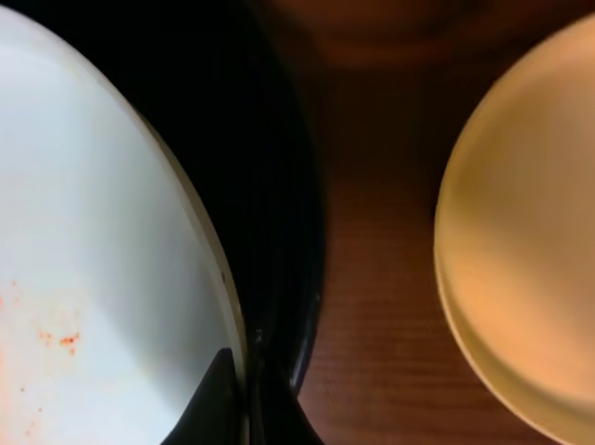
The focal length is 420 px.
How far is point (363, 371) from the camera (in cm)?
19.2
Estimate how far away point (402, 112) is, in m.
0.185
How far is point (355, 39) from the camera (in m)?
0.185
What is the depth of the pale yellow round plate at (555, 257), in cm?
17.1
